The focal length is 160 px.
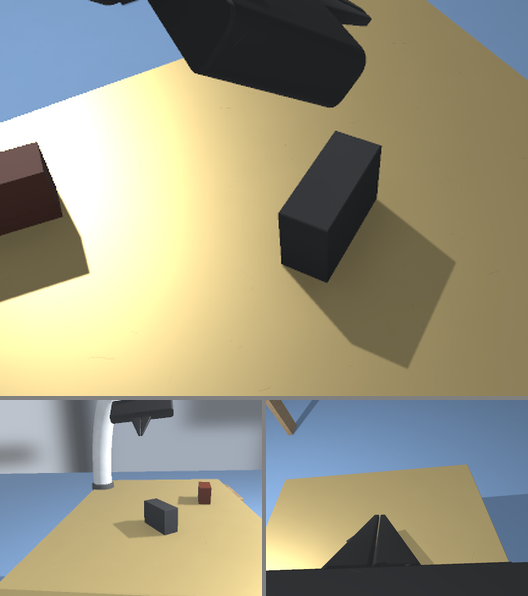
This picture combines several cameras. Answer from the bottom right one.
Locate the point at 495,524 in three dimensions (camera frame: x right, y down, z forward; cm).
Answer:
(66.6, 18.2, 107.9)

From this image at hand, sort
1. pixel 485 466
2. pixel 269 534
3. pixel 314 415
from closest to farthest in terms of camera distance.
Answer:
1. pixel 269 534
2. pixel 485 466
3. pixel 314 415

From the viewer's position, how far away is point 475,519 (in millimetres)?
359

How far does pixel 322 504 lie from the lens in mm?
402

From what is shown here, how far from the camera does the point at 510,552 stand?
0.977 metres

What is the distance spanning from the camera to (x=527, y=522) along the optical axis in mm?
1076

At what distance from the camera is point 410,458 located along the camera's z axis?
1.466m

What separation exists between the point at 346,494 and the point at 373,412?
1841 millimetres

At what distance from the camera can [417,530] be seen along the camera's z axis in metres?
0.352

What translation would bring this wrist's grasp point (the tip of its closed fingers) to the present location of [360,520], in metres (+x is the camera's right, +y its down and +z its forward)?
(-0.071, 0.037, 0.239)

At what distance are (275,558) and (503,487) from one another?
4.700ft

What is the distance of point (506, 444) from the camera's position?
150.7 centimetres

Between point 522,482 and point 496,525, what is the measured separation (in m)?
0.488

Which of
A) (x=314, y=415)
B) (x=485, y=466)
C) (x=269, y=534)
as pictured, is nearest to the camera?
(x=269, y=534)

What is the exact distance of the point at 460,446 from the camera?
1521 mm

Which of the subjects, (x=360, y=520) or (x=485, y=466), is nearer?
(x=360, y=520)

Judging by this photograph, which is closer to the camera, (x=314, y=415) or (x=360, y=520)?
(x=360, y=520)

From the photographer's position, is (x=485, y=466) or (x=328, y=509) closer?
(x=328, y=509)

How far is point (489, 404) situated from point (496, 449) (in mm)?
800

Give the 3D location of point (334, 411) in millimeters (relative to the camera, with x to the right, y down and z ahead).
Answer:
(-773, -1074, 1980)

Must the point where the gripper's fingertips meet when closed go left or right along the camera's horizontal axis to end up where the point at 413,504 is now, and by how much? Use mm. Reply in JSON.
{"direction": "right", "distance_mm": 56}

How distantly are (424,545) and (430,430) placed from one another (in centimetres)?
160.9

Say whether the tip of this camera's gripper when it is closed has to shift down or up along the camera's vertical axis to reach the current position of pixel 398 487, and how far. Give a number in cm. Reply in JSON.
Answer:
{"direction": "up", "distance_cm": 4.2}

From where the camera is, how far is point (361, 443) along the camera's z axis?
162.0cm

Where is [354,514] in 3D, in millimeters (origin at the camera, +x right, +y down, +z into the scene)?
(-102, 39, 382)

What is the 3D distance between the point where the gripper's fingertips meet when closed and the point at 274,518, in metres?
0.384

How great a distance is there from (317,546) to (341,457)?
132.7 cm
